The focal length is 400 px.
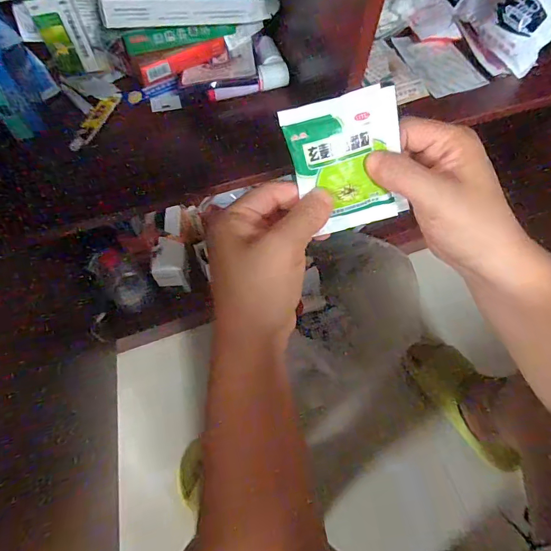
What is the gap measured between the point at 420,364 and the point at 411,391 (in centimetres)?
5.5

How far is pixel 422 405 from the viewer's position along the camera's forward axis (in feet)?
2.655

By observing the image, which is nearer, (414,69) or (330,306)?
(414,69)

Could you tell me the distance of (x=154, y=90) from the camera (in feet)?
1.761

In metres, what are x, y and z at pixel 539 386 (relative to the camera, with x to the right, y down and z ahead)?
(0.197, 0.081, 0.309)

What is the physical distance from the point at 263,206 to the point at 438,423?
70.9 cm

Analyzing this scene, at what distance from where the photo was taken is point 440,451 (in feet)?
2.581

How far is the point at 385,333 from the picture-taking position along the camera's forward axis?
83.8 cm

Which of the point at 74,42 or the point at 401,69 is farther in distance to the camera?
the point at 401,69

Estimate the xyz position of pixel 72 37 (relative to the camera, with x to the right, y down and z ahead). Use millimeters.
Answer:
(-268, -316, 505)

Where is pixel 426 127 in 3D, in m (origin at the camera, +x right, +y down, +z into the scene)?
(0.094, -0.092, 0.240)

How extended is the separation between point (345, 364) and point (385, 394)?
0.096m

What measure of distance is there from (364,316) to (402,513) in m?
0.357

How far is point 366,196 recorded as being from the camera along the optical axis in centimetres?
25.0

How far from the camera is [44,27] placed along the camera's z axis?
1.602ft

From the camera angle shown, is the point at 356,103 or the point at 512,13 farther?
the point at 512,13

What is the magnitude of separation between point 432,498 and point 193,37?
0.865 meters

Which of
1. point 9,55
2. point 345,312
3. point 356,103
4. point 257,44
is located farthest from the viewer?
point 345,312

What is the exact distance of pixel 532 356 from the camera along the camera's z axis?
29.1 centimetres

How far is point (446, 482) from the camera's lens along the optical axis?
30.45 inches

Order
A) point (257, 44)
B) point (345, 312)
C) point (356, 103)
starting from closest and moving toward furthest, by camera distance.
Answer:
point (356, 103), point (257, 44), point (345, 312)

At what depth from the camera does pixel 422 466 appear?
0.792 metres

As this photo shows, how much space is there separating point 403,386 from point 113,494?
541mm
